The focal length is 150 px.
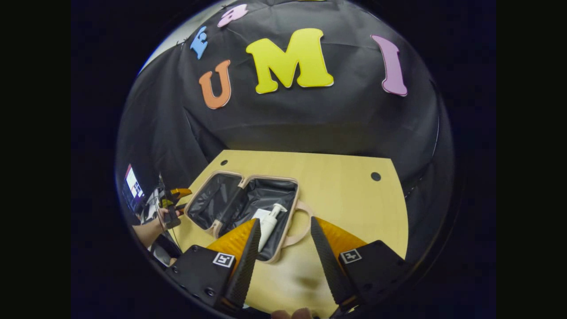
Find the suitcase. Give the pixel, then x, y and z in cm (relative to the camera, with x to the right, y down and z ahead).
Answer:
(242, 207), at (-14.6, 14.9, 53.0)

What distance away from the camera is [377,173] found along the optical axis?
56.3cm

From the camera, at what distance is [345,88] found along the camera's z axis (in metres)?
0.496

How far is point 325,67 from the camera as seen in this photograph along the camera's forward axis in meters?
0.441

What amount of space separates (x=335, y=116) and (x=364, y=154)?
0.285 meters

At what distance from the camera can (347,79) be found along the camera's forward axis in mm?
460

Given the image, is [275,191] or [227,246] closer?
[227,246]

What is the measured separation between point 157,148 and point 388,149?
143.3 centimetres

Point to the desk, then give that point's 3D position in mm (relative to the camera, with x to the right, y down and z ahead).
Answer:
(345, 194), at (253, 95, 523)

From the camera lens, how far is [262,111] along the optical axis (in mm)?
685

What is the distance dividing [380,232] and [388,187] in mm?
231

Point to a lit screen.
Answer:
(132, 188)

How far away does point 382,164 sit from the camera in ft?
1.948

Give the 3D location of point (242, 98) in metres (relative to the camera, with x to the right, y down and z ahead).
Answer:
(-0.198, -0.447, 0.655)

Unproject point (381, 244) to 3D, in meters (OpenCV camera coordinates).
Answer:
(0.072, 0.058, 0.073)

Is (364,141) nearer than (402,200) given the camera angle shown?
No

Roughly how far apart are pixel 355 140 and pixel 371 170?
0.195 meters

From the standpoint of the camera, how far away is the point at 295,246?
412 millimetres

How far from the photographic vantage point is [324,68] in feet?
1.459

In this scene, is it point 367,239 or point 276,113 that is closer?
point 367,239
